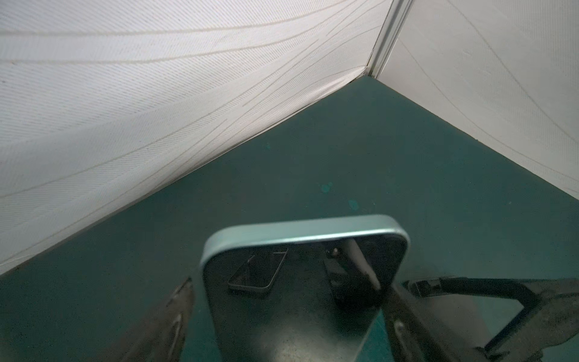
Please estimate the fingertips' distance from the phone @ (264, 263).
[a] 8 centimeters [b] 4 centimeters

[b] 4 centimeters

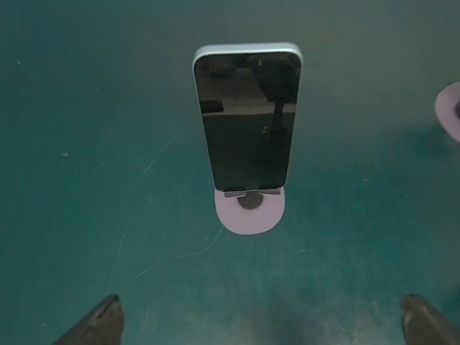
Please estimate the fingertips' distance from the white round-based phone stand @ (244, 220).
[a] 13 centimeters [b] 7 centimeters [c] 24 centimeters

[c] 24 centimeters

